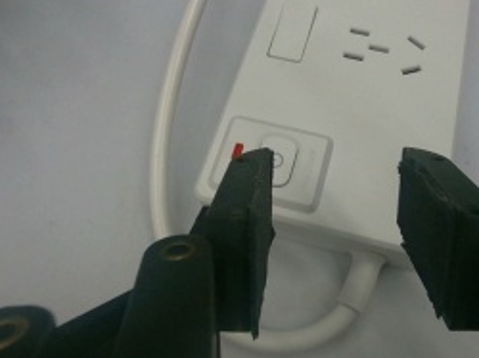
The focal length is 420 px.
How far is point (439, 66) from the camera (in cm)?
16.3
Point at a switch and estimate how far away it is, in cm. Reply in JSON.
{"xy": [284, 150], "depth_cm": 14.6}
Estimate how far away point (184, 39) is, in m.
0.16
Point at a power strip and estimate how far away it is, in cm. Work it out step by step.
Location: (343, 94)
Edge pixels: (253, 35), (455, 109)
Size in pixels = sqrt((455 - 253)^2 + (109 - 35)^2) = 215 px
Physical size: about 8.4 cm
Depth = focal length * physical size / size in pixels = 420 * 8.4 / 215 = 16.4 cm
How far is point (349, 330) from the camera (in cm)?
14.7
